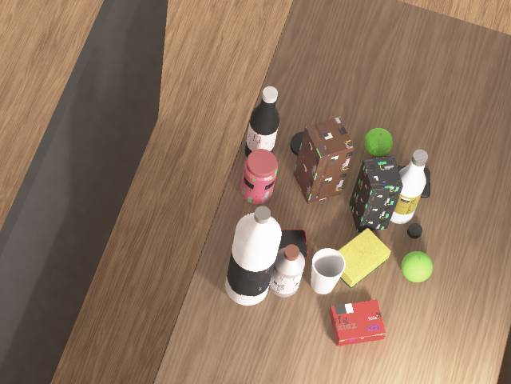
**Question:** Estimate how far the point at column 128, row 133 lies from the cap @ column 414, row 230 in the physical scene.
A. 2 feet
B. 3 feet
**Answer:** B

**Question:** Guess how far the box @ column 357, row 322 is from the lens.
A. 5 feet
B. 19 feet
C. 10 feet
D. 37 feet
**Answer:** C

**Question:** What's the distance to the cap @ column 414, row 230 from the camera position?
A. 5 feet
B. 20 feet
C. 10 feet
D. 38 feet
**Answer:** C

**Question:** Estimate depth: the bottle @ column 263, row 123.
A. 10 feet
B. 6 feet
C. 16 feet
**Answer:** A

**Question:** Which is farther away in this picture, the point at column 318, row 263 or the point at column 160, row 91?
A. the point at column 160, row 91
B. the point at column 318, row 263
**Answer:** A

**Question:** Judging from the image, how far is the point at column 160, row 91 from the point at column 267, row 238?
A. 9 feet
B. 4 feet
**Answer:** B

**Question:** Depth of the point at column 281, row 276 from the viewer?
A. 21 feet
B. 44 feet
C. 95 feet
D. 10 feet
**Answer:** D

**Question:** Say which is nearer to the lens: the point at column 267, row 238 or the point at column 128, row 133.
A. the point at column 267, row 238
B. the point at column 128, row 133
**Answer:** A

